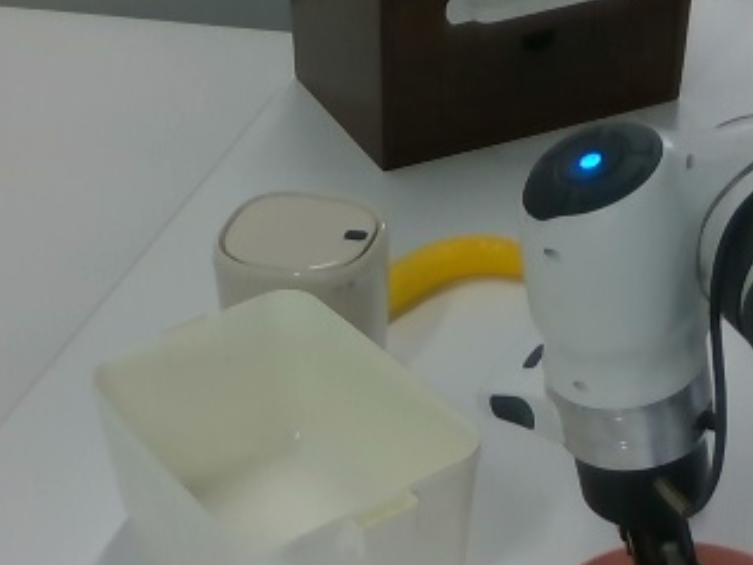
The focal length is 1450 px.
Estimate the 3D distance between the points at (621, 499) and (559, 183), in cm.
20.3
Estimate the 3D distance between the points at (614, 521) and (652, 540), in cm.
2.5
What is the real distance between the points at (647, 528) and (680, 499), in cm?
2.6
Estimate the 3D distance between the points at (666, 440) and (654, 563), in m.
0.101
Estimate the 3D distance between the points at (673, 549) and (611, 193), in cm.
24.8
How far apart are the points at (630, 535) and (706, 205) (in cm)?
22.4
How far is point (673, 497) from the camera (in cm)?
80.9
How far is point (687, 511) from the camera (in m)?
0.820
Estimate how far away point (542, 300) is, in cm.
73.5
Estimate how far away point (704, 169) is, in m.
0.712
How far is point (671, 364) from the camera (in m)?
0.747
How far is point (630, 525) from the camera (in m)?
0.825
